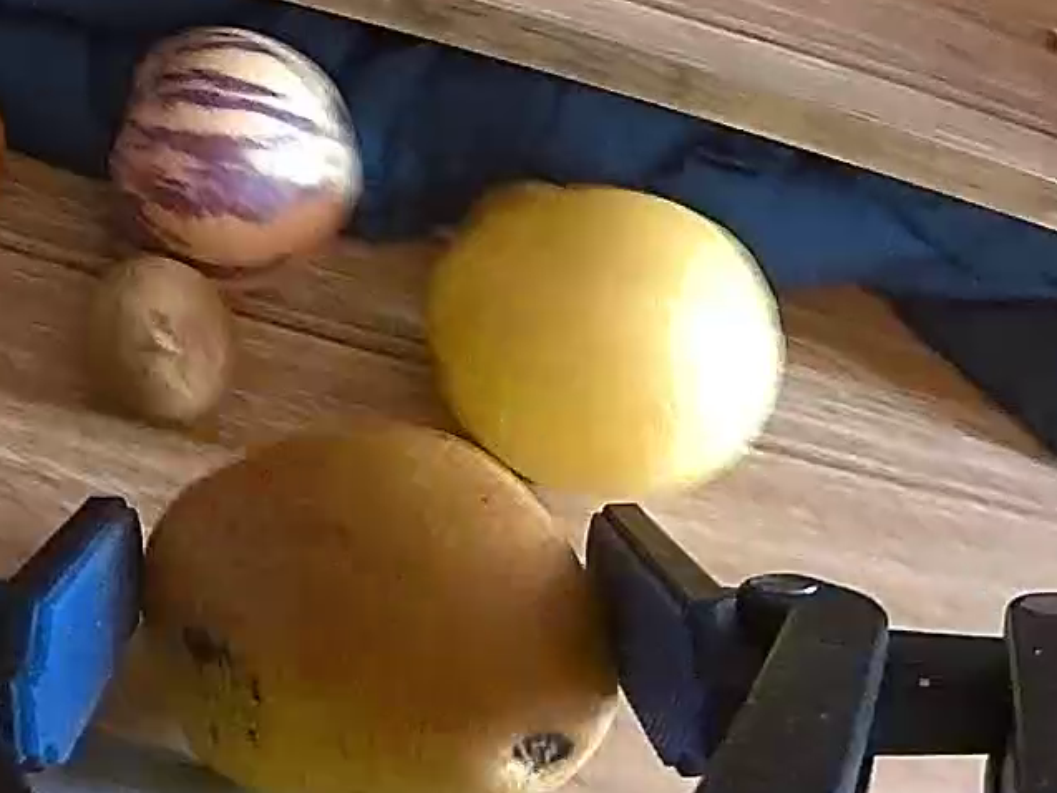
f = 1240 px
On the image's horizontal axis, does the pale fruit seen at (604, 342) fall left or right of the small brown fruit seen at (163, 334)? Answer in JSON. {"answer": "right"}
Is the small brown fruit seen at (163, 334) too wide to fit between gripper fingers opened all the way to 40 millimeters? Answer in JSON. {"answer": false}
